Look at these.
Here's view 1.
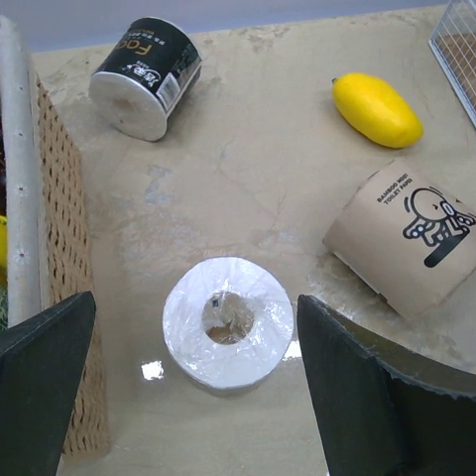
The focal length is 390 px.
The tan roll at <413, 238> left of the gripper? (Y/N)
N.
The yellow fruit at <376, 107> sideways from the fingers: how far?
Right by 0.20 metres.
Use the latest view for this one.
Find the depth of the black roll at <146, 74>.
Approx. 0.41 metres.
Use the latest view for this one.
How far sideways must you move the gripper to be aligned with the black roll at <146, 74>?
Left by 0.06 metres.
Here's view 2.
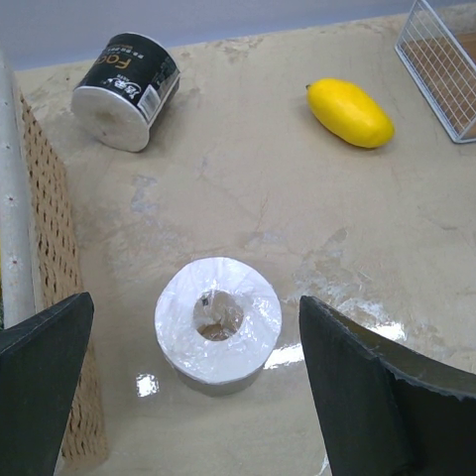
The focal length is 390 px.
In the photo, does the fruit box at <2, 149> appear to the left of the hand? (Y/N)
Y.
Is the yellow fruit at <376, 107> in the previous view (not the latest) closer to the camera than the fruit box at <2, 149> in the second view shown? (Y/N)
N.
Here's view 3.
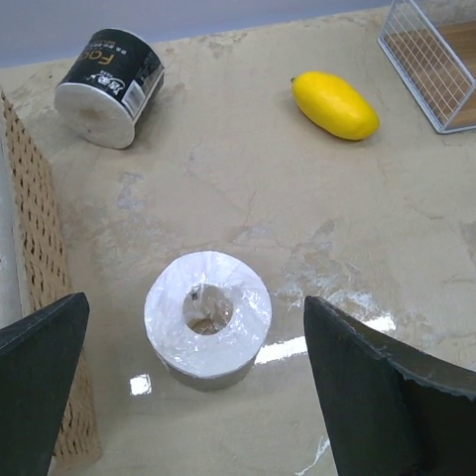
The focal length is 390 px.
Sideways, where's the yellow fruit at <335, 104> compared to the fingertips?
Right by 0.16 metres.
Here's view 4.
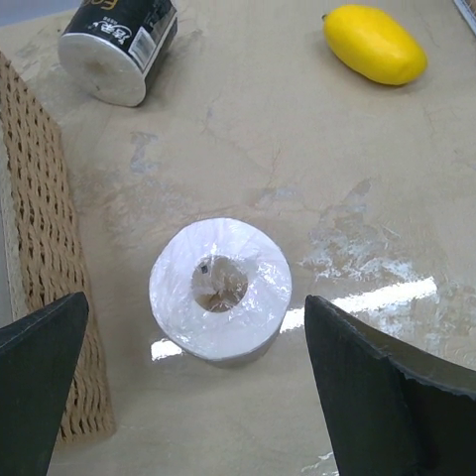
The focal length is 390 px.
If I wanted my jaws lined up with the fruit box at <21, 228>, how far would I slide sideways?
Left by 0.13 metres.
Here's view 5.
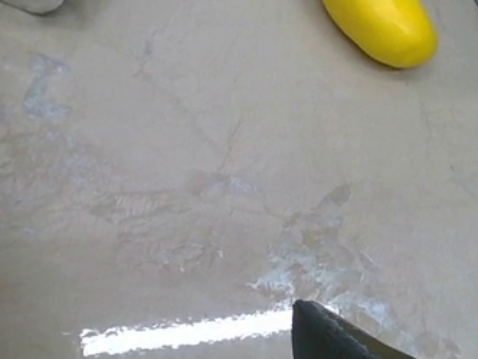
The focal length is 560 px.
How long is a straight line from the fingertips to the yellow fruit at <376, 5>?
Approx. 0.39 metres.
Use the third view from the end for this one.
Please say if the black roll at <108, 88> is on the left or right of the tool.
Left.
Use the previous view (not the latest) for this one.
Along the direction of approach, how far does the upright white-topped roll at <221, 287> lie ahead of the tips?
Approx. 0.07 metres.
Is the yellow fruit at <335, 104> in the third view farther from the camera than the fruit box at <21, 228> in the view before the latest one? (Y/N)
Y.
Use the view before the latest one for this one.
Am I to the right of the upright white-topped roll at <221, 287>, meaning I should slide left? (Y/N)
N.
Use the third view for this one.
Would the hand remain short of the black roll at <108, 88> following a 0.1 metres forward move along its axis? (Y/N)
Y.
